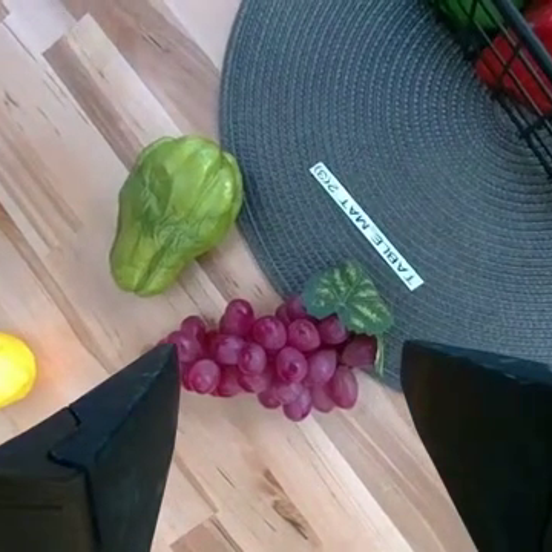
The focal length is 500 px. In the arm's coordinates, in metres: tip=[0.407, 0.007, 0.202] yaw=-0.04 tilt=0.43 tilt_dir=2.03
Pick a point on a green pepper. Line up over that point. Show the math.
Green pepper: pixel (177, 207)
Spot straight below the gripper: (333, 316)
Gap right in the image ≈ -0.082 m
Gap up in the image ≈ 0.059 m
Image right, in the arm's axes = (cos(yaw), sin(yaw)) = (cos(-0.04), sin(-0.04)) = (0.999, -0.040)
Image up, in the arm's axes = (-sin(yaw), cos(yaw)) = (0.040, 0.999)
Move = gap right × image right + gap up × image up = -0.082 × (0.999, -0.040) + 0.059 × (0.040, 0.999) = (-0.080, 0.062) m
Target = tip + move = (0.407, 0.007) + (-0.080, 0.062) = (0.327, 0.069) m
Distance to move = √((-0.080)² + 0.062²) = 0.101 m
Already lined up (within 0.02 m)? 0.101 ≥ 0.02, so no
